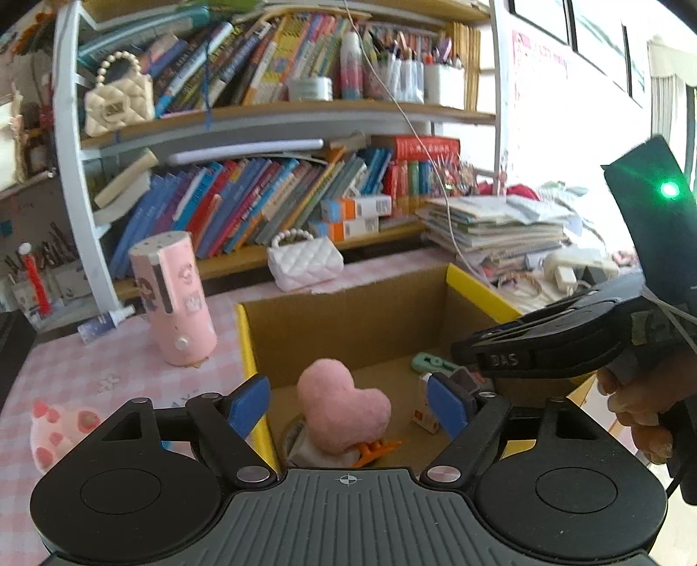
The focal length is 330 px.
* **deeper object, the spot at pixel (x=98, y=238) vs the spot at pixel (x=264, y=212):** the spot at pixel (x=264, y=212)
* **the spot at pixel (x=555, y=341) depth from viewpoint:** 11.5 cm
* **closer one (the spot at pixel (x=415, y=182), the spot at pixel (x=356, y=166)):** the spot at pixel (x=356, y=166)
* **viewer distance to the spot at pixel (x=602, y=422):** 27.1 cm
